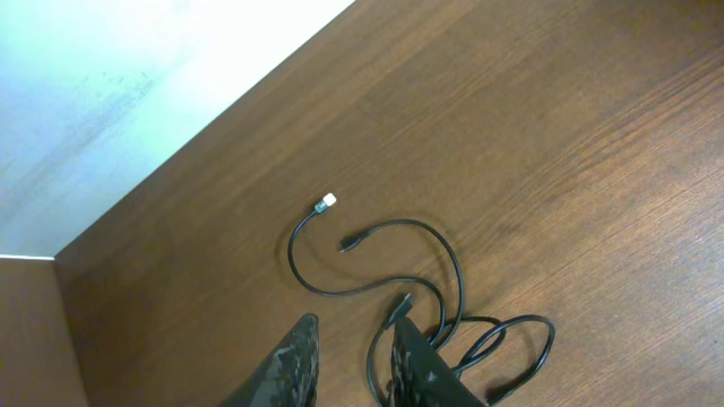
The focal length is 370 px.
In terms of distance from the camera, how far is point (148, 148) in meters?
0.593

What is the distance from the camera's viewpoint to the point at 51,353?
0.582m

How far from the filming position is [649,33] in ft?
1.385

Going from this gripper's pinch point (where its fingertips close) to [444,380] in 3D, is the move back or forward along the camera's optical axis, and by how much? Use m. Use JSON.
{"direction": "back", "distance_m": 0.032}

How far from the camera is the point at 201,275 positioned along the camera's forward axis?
0.555 m

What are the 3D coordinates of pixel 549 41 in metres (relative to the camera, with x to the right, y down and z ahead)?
(0.235, -0.206, 0.459)

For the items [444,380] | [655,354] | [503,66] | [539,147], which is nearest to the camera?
[444,380]

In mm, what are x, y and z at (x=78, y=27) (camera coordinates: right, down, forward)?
(-318, -198, 406)

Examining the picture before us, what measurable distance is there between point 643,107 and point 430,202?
0.259 metres

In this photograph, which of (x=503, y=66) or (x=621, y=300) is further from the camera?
(x=503, y=66)

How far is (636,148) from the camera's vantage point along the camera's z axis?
401 mm

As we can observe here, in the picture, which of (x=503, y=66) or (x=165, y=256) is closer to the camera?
(x=503, y=66)

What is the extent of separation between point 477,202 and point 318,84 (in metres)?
0.299

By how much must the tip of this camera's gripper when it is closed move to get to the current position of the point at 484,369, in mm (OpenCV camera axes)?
(136, 148, 308)

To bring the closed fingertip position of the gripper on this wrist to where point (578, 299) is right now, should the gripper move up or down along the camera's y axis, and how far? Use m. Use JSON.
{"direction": "down", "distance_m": 0.067}

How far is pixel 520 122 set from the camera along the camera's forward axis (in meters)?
0.448

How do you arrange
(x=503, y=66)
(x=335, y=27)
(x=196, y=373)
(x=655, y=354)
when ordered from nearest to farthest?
1. (x=655, y=354)
2. (x=503, y=66)
3. (x=196, y=373)
4. (x=335, y=27)

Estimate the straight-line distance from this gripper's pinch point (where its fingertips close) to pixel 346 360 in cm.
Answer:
39.3

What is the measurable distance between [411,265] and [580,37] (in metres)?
0.349

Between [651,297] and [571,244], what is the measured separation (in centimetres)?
8.7

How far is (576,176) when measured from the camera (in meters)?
0.415

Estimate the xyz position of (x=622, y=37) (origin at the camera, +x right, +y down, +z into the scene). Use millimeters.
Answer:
(309, -198, 431)

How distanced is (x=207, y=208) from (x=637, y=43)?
0.618 m

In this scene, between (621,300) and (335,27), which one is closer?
(621,300)

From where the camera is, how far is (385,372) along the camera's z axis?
43.6 cm

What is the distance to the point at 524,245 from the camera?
41.7cm

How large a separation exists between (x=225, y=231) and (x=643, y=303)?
0.531 meters
